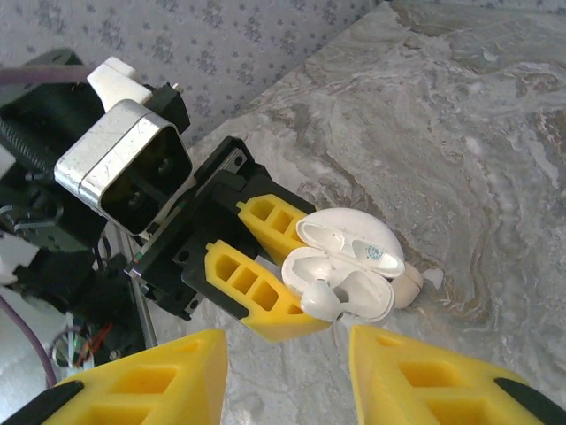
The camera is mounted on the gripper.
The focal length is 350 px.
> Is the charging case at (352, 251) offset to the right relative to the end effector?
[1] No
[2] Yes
2
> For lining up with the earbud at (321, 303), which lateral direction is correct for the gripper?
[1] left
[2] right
2
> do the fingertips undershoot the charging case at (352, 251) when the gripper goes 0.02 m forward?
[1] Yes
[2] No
1
